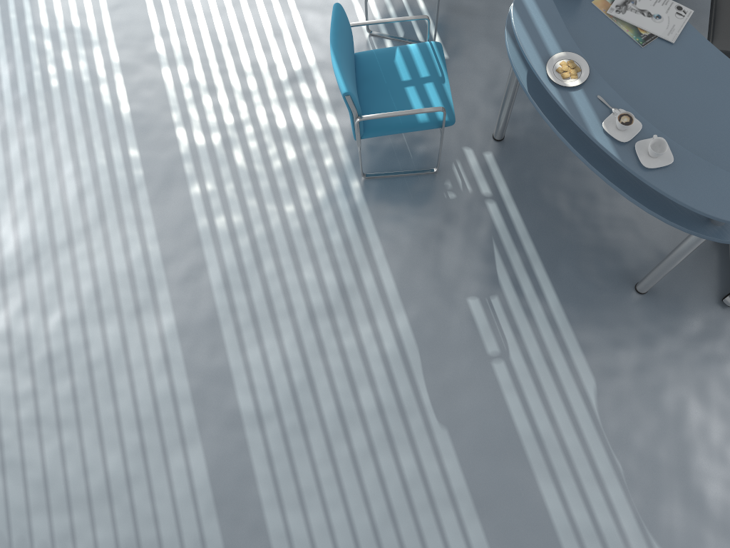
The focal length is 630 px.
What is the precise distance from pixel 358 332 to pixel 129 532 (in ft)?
4.33

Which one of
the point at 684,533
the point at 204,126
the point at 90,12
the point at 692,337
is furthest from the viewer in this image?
the point at 90,12

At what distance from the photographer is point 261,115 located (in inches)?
136

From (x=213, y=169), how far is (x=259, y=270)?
0.64 metres

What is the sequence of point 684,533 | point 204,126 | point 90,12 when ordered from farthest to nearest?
point 90,12
point 204,126
point 684,533

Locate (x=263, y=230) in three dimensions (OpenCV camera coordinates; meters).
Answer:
(-0.51, -0.22, 3.20)

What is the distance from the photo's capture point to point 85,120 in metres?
3.49

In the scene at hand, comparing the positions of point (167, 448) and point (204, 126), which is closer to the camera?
point (167, 448)

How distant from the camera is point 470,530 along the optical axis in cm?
267

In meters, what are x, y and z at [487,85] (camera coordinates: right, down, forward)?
(0.67, -1.03, 3.46)

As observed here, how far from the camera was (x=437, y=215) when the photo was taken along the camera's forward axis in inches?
126

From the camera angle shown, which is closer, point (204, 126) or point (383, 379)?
point (383, 379)

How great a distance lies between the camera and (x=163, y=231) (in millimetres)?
3226

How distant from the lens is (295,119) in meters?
3.43

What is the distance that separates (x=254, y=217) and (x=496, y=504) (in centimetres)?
178

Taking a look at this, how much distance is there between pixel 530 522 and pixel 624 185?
4.72 feet

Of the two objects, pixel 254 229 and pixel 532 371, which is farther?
pixel 254 229

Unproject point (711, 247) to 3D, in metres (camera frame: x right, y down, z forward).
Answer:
(1.68, -0.13, 3.07)

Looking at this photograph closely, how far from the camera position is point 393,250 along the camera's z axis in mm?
3136

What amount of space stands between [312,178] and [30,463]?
1.88 m

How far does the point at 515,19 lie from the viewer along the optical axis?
8.15 feet

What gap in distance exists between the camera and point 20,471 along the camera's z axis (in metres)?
2.83

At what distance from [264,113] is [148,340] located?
4.46 feet
